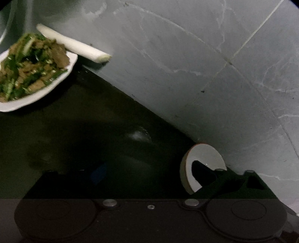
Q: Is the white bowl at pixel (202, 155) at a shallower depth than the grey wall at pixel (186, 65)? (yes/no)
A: no
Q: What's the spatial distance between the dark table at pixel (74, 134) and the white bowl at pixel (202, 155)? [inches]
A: Approximately 7.5in.
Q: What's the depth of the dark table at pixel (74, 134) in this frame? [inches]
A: About 6.8in.
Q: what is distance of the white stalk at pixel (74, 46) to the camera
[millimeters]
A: I'd say 176mm.
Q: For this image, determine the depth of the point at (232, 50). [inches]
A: Approximately 4.7in.
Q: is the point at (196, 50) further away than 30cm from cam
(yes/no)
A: no
